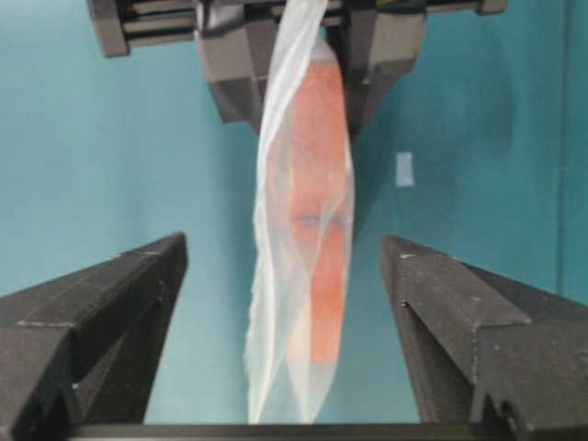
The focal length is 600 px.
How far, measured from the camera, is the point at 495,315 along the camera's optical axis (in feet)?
0.306

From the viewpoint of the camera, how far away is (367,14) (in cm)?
20.9

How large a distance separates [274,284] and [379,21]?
10.2cm

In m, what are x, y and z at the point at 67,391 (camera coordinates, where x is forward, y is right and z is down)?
(0.097, -0.036, 0.026)

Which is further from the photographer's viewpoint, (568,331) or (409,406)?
(409,406)

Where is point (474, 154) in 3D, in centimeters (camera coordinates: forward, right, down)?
(32.9, 10.0, -4.1)

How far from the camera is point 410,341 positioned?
13.2 cm

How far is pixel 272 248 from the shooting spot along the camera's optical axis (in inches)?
7.15

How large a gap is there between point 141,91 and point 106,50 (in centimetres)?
10.5

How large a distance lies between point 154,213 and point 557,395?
28.2 cm

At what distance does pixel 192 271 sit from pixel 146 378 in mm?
216

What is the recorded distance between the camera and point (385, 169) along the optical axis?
13.03 inches

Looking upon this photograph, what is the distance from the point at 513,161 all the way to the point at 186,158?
0.178 metres

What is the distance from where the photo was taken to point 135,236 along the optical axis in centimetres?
33.8

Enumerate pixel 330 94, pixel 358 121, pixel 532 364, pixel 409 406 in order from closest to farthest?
1. pixel 532 364
2. pixel 330 94
3. pixel 358 121
4. pixel 409 406

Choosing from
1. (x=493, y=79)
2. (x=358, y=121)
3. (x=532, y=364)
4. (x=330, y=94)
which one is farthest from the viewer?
(x=493, y=79)

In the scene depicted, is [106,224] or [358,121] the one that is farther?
[106,224]

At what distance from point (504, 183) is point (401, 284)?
0.220 m

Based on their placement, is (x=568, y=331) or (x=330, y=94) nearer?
(x=568, y=331)

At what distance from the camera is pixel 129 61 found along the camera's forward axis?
31.4 cm

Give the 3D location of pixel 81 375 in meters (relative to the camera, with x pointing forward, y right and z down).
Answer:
(0.101, -0.035, 0.024)

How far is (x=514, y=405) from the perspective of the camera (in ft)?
0.260

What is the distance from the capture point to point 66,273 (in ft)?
1.125
